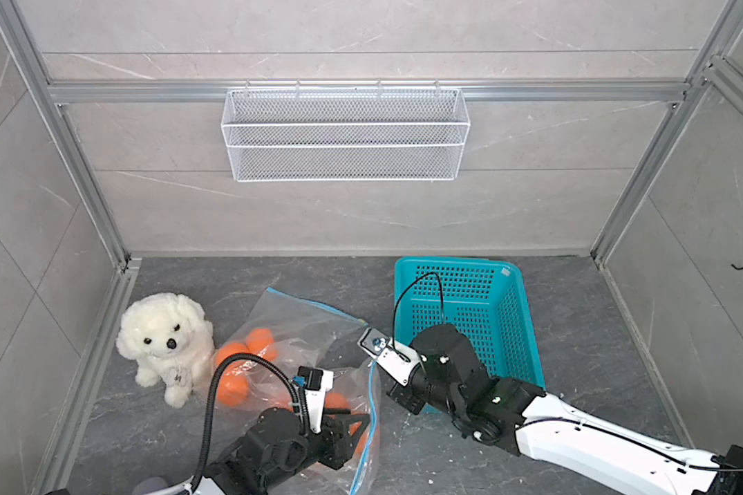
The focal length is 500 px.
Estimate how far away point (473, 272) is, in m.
1.087
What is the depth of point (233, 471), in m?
0.662
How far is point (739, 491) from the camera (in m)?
0.471
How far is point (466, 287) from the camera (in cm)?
111.1
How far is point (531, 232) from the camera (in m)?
1.219
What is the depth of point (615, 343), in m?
1.072
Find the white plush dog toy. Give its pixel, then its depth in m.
(169, 337), 0.861 m
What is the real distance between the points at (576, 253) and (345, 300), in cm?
60.3
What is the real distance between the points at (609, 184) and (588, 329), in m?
0.324
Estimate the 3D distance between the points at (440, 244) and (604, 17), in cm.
55.7
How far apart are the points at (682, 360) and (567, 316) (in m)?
0.224
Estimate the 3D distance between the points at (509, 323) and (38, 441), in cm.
94.8
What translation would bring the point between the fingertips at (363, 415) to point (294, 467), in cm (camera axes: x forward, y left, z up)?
-11.6, 10.2, -4.5
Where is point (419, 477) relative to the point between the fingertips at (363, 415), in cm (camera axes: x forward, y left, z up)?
7.5, -10.3, -12.6
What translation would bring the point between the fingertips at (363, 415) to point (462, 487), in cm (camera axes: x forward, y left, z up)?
6.1, -17.6, -13.8
